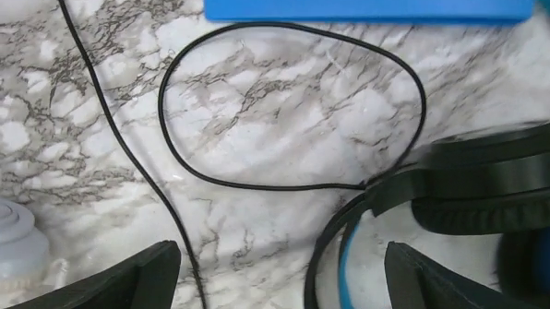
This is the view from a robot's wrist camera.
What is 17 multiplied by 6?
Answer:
102
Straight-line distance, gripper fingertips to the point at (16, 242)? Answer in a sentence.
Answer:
It's 20 centimeters.
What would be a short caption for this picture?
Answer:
Gripper above a cable and headphones on marble
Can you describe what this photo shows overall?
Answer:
A white and grey marbled surface is seen from above, with a thin black cable looping across it. A black object that looks like headphones is at the right, a flat blue item is at the top, and part of a rounded white object is at the left. Two dark gripper fingers reach in from the bottom edge.
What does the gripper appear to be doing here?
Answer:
It seems to be reaching toward the black headphones or their cable, though the exact task isn't certain.
